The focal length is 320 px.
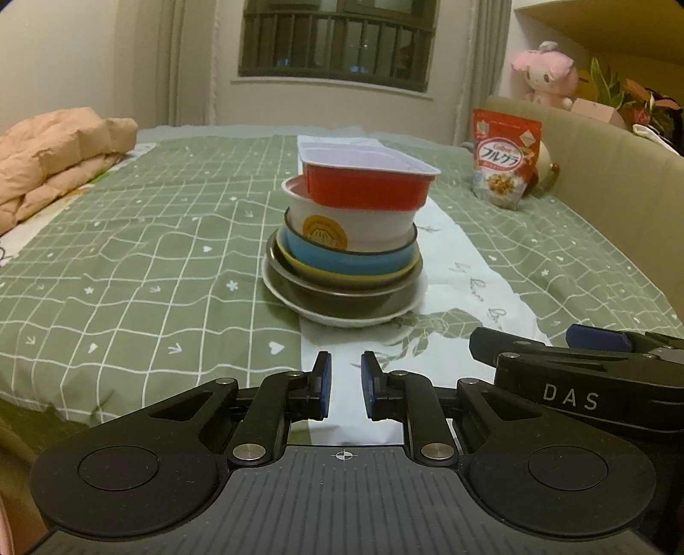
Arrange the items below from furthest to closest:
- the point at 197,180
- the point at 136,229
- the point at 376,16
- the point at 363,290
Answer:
the point at 376,16, the point at 197,180, the point at 136,229, the point at 363,290

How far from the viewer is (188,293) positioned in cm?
33.2

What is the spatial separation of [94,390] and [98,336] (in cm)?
6.6

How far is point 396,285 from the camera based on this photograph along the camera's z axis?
0.307m

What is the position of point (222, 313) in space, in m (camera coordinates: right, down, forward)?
(-0.121, 0.032, 0.308)

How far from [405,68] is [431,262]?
2249 mm

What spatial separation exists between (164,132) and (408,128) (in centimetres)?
172.8

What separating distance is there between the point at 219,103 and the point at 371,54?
3.926 ft

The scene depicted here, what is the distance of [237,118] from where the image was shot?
2.070 metres

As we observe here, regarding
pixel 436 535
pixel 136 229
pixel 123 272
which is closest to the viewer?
pixel 436 535

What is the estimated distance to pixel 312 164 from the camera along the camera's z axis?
233 millimetres

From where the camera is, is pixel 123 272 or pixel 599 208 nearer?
pixel 123 272

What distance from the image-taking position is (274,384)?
93mm

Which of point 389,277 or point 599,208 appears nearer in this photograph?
point 389,277

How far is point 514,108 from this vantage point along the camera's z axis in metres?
1.113

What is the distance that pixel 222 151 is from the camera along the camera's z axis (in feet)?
2.870

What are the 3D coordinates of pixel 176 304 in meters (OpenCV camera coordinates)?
(-0.179, 0.025, 0.313)

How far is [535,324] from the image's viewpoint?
1.137 ft

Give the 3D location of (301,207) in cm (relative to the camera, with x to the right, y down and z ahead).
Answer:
(-3.7, -6.7, 28.0)

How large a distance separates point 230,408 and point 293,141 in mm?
1075

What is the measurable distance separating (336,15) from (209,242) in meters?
2.317

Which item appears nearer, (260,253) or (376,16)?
(260,253)

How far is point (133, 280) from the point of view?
335mm
